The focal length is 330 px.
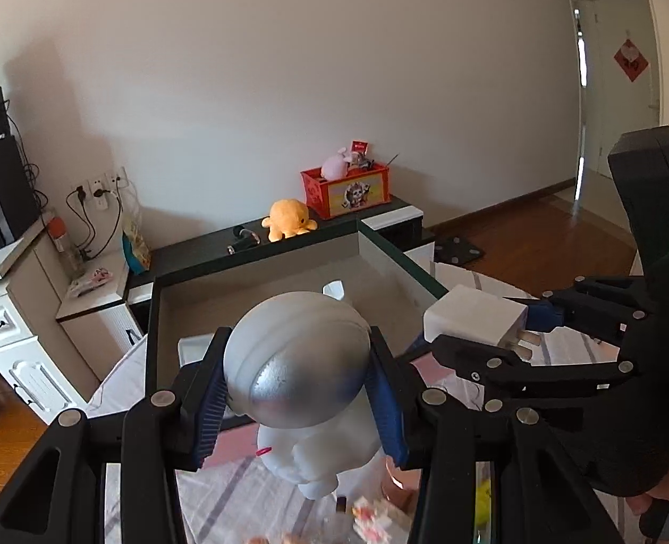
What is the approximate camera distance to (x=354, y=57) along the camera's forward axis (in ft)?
4.04

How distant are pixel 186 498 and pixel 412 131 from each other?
1.69 meters

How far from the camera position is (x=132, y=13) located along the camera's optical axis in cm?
76.3

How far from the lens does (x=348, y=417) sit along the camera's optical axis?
10.3cm

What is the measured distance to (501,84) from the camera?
5.412 feet

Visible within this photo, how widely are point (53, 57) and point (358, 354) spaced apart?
1471 mm

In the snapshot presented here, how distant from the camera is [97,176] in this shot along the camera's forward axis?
3.300ft

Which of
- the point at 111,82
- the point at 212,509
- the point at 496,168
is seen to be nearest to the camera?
the point at 212,509

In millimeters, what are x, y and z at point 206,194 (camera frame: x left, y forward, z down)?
(522, 1251, -319)

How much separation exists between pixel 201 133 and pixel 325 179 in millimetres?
539

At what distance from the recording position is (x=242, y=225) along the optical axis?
4.422 ft

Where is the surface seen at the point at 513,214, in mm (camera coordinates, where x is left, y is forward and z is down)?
(-1339, 2144, -396)

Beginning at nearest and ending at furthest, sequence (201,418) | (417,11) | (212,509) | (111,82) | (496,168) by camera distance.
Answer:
(201,418), (212,509), (111,82), (417,11), (496,168)

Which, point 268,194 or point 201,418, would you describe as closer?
point 201,418

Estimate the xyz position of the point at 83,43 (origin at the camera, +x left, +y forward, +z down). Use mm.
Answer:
(922, 727, -861)

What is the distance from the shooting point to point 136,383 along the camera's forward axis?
0.939 ft

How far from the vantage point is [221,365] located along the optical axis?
9.3cm

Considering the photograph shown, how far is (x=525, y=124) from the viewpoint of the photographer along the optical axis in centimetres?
188.9

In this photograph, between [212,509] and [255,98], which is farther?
[255,98]

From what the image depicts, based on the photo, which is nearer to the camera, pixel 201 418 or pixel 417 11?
pixel 201 418

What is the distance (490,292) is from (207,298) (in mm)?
350

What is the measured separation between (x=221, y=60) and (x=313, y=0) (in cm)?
49.2

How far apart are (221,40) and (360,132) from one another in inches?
29.32
